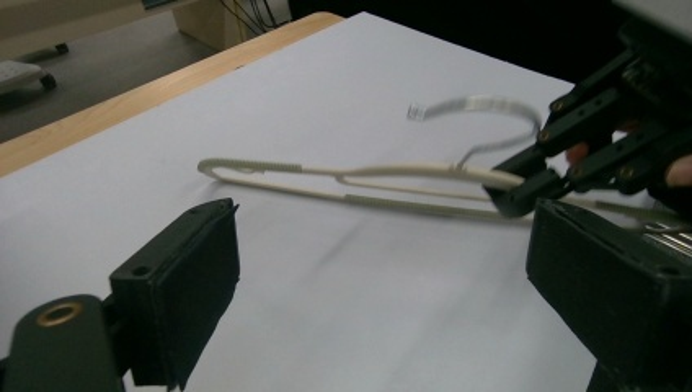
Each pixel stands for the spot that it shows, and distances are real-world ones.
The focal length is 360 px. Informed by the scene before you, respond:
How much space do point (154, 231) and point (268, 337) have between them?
5.67 inches

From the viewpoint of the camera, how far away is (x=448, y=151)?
0.381 m

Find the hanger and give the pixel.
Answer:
(368, 173)

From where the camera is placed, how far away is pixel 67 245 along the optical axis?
29.4 centimetres

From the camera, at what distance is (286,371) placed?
233 mm

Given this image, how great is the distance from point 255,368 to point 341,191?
16.8 cm

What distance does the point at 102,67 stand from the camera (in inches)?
64.98

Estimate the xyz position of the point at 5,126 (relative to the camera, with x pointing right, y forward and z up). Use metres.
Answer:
(-1.303, 1.347, 0.267)

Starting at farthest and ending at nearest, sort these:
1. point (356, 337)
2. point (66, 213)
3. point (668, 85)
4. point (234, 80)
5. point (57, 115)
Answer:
point (57, 115)
point (234, 80)
point (66, 213)
point (356, 337)
point (668, 85)

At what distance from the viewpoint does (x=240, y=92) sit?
1.480 feet

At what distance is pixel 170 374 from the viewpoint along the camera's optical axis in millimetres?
65

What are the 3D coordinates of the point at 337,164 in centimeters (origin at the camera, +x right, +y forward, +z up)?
(-1.0, 36.5, 3.3)

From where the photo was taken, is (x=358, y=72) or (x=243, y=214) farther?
(x=358, y=72)

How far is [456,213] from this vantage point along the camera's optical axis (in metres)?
0.322

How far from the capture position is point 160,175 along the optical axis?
1.151 ft

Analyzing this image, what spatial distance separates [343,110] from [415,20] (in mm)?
792

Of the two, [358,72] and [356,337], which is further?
[358,72]

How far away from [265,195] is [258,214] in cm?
2.3
